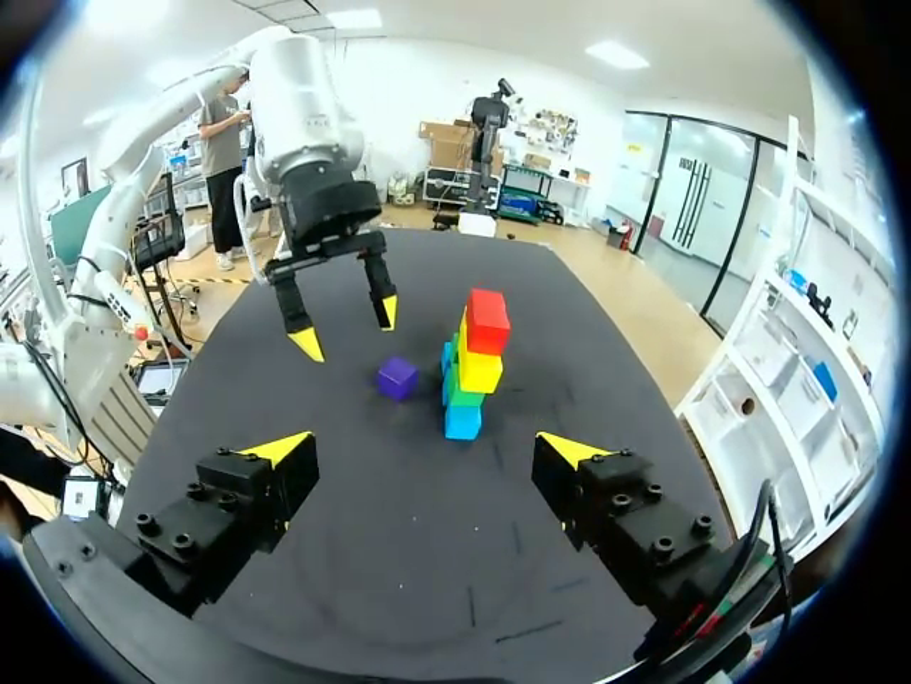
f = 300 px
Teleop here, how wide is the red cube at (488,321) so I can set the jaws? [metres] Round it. around 0.03m
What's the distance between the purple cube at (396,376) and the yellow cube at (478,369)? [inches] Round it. around 4in
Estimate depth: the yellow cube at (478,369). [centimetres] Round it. around 25cm
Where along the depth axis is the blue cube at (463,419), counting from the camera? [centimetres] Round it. around 28cm
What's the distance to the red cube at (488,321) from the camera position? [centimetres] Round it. around 24cm
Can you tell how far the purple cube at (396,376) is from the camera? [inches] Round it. around 12in
